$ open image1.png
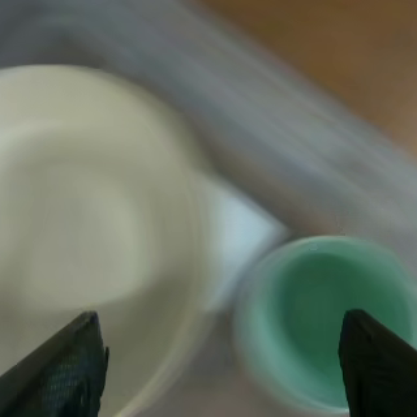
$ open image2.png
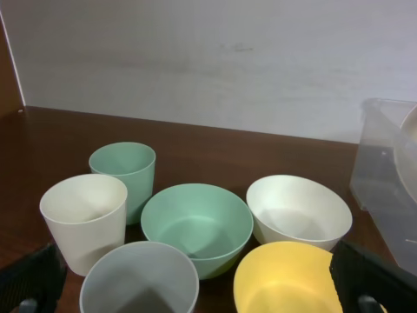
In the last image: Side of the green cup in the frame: left.
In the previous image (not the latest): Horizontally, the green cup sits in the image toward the right.
